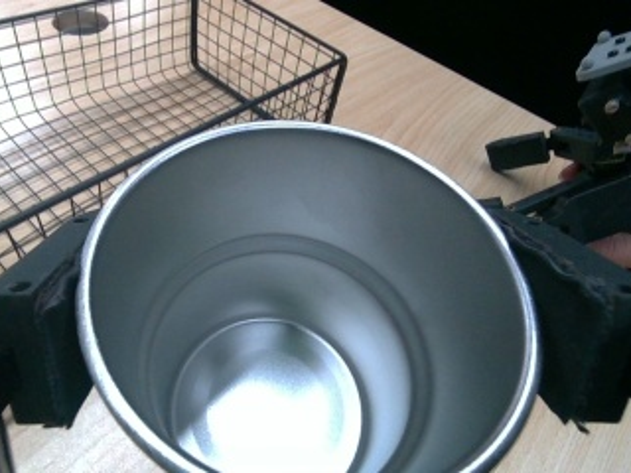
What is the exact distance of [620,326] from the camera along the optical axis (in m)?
0.070

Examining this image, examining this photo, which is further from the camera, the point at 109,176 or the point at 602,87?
the point at 602,87

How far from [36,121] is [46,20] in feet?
0.500

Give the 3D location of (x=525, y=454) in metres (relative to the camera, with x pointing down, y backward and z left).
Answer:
(0.106, -0.216, -0.101)

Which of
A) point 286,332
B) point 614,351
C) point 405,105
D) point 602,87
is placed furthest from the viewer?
point 405,105

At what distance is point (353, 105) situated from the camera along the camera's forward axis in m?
0.376

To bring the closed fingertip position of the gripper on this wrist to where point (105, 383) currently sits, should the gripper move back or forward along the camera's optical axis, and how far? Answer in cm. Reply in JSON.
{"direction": "back", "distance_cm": 5.5}

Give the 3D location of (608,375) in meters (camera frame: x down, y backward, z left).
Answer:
(0.022, -0.073, -0.047)

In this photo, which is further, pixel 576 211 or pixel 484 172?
pixel 484 172

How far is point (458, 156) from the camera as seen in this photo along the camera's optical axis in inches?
14.21

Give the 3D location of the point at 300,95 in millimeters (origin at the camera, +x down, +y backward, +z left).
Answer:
(-121, -368, 13)

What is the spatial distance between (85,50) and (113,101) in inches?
3.17

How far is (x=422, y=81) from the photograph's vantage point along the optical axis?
424 mm

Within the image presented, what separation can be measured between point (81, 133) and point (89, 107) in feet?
0.101

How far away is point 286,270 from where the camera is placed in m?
0.109

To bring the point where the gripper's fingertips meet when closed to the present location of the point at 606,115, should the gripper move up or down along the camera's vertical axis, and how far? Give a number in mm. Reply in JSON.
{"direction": "up", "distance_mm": 62}

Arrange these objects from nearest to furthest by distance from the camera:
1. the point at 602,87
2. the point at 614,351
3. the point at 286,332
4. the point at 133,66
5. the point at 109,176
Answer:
the point at 614,351, the point at 286,332, the point at 109,176, the point at 602,87, the point at 133,66

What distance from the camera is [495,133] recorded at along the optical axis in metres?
0.393

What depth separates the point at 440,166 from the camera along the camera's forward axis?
0.348 m

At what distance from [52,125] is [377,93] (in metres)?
0.271

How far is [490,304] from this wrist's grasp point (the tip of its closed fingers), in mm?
45

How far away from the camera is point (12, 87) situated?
1.005 ft

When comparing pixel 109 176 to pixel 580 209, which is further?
pixel 580 209

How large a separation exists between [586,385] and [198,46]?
0.376m

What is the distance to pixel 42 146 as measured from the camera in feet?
0.901

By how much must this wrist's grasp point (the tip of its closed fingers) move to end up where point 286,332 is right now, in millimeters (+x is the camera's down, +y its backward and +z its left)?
(24, -2, 7)
